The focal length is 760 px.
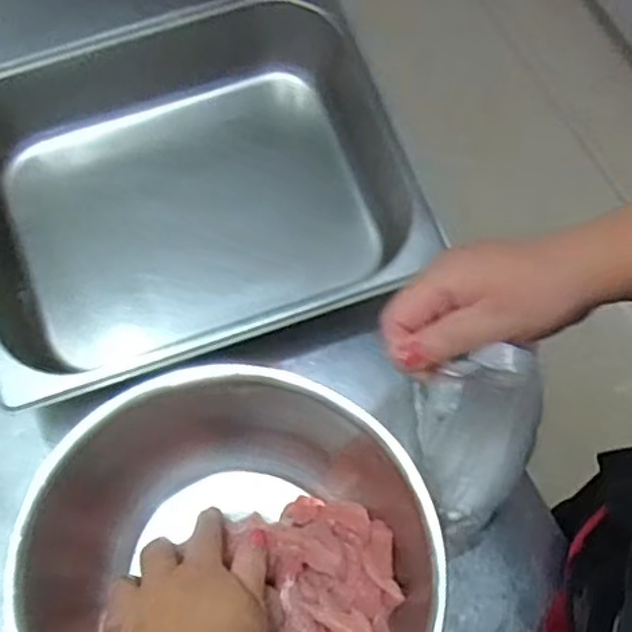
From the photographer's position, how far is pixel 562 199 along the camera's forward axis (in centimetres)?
170.9

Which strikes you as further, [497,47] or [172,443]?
[497,47]

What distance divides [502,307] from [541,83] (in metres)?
1.410

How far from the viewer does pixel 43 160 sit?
62.2cm

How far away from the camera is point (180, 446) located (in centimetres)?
50.7

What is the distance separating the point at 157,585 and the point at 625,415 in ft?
3.228

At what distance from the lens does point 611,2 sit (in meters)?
1.633

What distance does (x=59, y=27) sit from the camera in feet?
2.253

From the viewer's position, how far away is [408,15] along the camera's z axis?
66.93 inches

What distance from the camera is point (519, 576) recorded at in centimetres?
51.1

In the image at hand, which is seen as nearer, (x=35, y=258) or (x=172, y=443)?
(x=172, y=443)

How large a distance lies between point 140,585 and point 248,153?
35.7 cm

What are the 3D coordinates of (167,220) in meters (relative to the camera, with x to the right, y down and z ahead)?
(-0.118, -0.072, 0.621)

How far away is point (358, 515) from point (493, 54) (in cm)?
139.6

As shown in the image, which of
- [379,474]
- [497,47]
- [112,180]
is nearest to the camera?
[379,474]

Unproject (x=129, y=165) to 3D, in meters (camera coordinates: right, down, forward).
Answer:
(-0.148, -0.115, 0.630)

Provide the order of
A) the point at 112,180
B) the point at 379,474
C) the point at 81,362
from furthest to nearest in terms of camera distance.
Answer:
the point at 112,180 → the point at 81,362 → the point at 379,474

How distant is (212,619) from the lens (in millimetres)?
392

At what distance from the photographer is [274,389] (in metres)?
0.488

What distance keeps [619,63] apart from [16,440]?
1.499m

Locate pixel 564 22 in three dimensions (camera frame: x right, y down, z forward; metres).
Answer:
(0.511, -0.591, 1.675)

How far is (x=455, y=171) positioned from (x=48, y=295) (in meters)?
1.292

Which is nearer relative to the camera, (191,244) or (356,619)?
(356,619)
